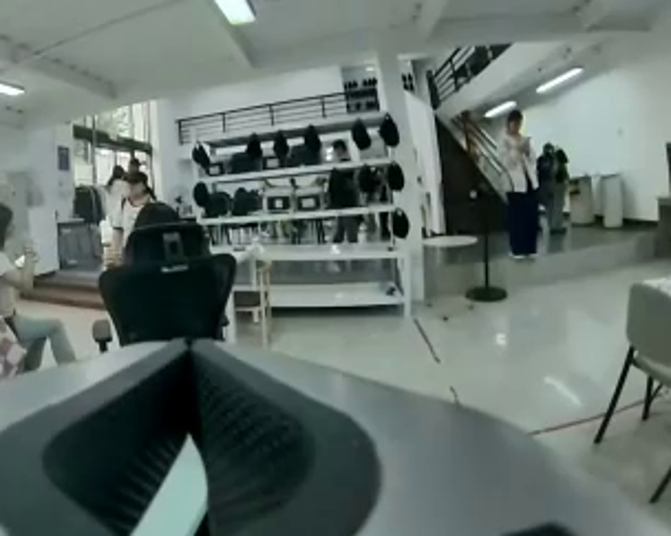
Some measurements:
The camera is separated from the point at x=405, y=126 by 349 cm.
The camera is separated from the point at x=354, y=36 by 331 cm.
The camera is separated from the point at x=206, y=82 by 333 cm.
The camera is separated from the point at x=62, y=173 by 373 cm.
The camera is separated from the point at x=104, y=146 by 372 cm.
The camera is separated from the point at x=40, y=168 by 341 cm.
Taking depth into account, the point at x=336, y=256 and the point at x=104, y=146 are 359 cm apart.
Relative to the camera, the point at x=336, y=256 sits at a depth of 346 cm.
